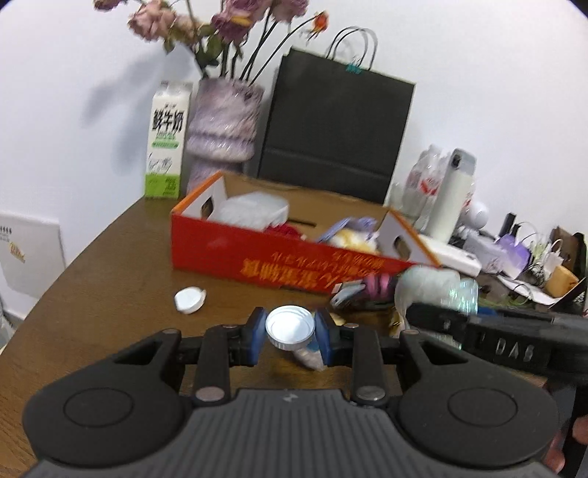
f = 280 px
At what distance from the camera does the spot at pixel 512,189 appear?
~26.5 inches
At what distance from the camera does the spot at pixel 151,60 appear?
~17.8 inches
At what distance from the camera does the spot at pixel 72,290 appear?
~8.8 inches
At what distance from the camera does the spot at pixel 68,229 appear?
~23.8 inches
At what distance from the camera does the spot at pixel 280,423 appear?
~2.0 inches
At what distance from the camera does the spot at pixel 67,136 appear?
~19.3 inches
